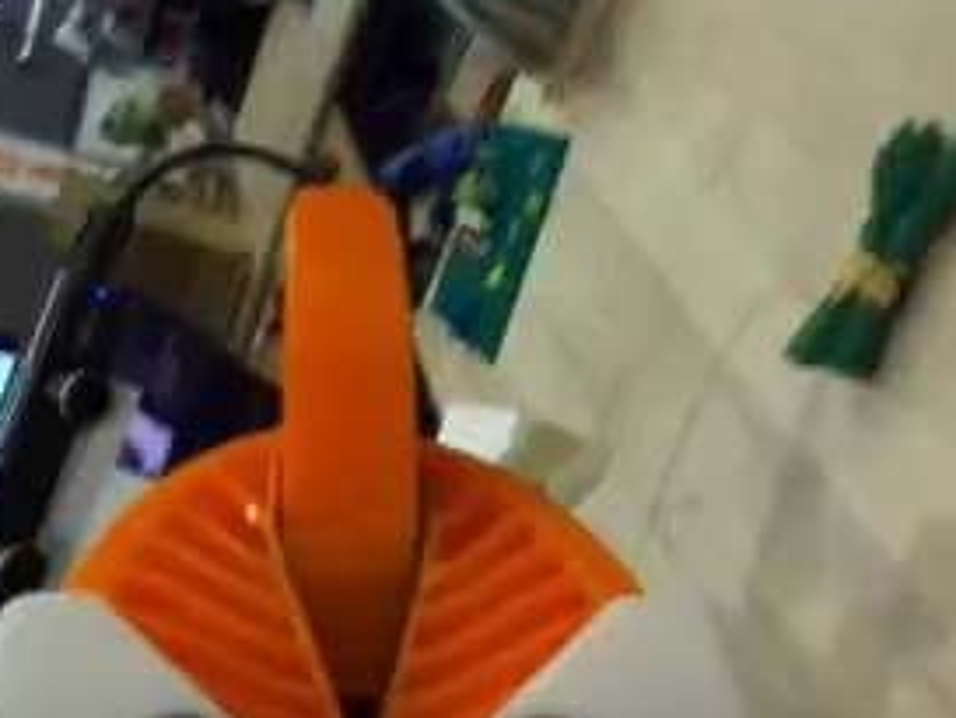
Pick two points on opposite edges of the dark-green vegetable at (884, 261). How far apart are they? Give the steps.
True span ~ 9.3 cm
Endpoints: (830, 369), (948, 134)
Span in the image = sqrt((948 - 830)**2 + (369 - 134)**2) = 263 px
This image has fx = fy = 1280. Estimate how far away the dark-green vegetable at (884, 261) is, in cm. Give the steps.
Distance from the camera = focal length * true span / span in the image = 1280 * 9.3 / 263 = 45.3 cm
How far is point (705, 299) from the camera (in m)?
0.62
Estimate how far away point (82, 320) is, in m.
0.45
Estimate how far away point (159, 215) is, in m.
2.60
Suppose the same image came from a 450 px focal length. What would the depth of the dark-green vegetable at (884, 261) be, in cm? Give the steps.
Distance from the camera = focal length * true span / span in the image = 450 * 9.3 / 263 = 15.9 cm
